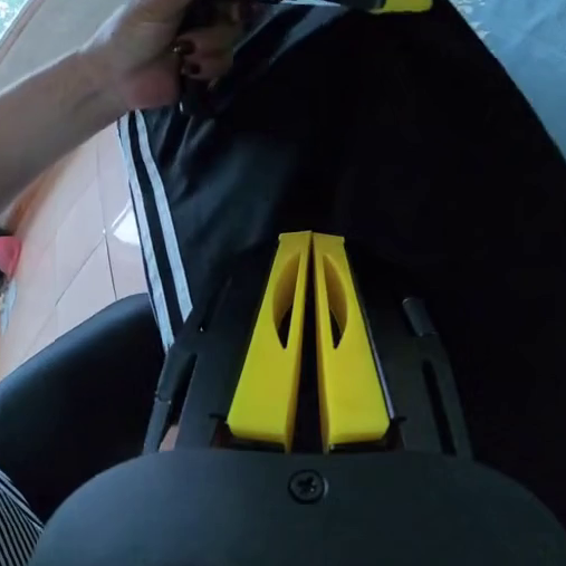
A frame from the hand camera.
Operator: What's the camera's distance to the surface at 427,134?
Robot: Approx. 7.6 inches.
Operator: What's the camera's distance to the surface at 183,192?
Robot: Approx. 12.2 inches.
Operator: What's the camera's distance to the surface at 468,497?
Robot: Approx. 1.7 inches.
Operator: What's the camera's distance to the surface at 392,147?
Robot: Approx. 8.1 inches.
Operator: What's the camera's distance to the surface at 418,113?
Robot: Approx. 7.7 inches.
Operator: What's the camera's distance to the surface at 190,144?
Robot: Approx. 12.1 inches.
